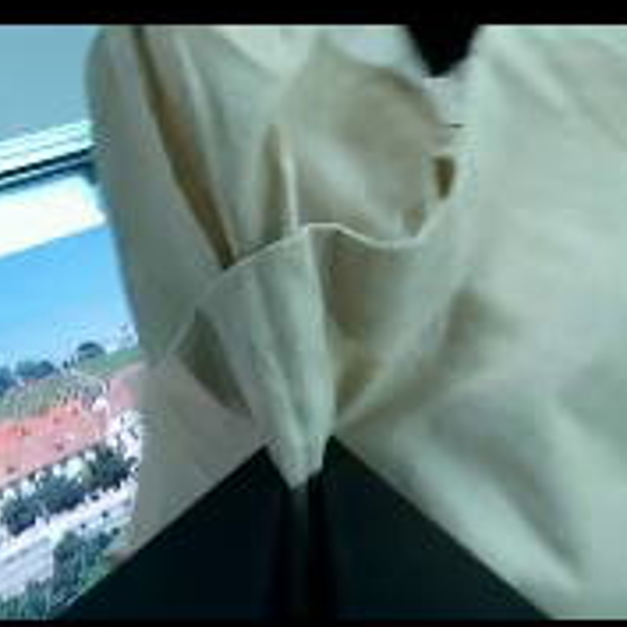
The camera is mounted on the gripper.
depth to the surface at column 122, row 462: 70.6 cm
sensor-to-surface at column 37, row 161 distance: 94.0 cm
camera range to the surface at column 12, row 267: 84.4 cm
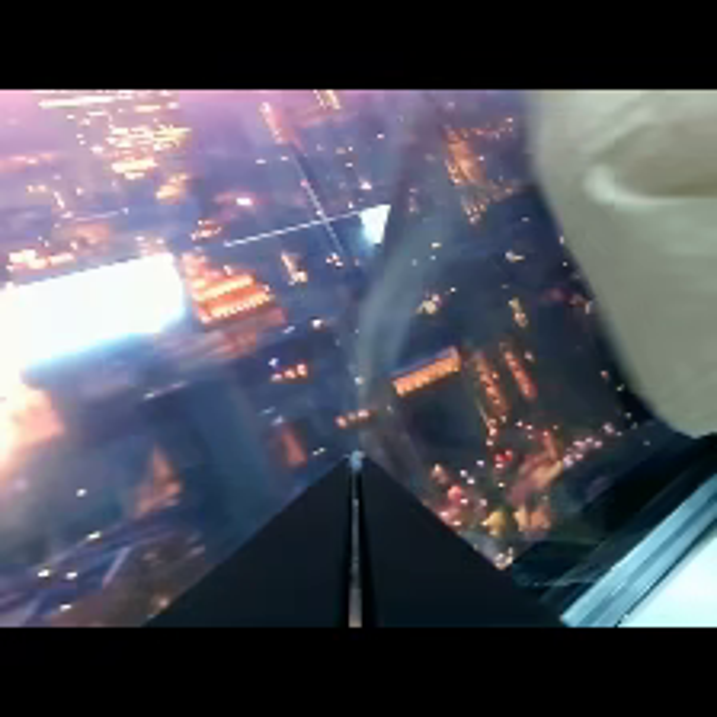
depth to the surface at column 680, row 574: 73.2 cm
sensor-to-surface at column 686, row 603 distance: 72.3 cm
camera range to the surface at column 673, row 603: 71.4 cm
